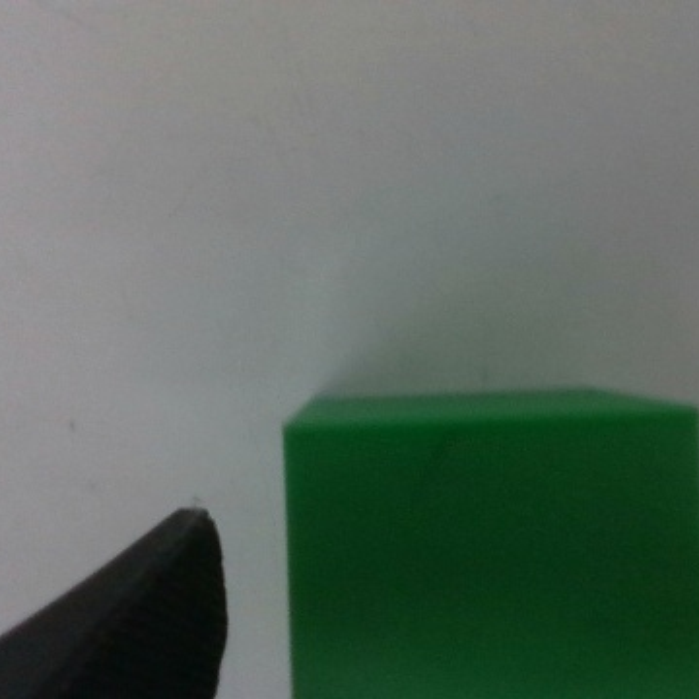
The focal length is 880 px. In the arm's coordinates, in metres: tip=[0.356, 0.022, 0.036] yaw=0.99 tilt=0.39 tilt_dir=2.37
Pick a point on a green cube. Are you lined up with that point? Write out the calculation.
Green cube: at (496, 511)
Going straight down, the gripper lands at: (492, 581)
Offset right in the picture ~ -0.001 m
Offset up in the picture ~ 0.011 m
Picture right, in the arm's axes = (cos(yaw), sin(yaw)) = (cos(0.99), sin(0.99)) = (0.549, 0.836)
Picture up, in the arm's axes = (-sin(yaw), cos(yaw)) = (-0.836, 0.549)
Move = offset right * picture right + offset up * picture up = -0.001 * (0.549, 0.836) + 0.011 * (-0.836, 0.549) = (-0.010, 0.005) m
Goal = tip + move = (0.356, 0.022) + (-0.010, 0.005) = (0.346, 0.027) m
Distance to move = sqrt((-0.010)**2 + 0.005**2) = 0.011 m
Lined up (within 0.02 m)? 0.011 < 0.02, so yes
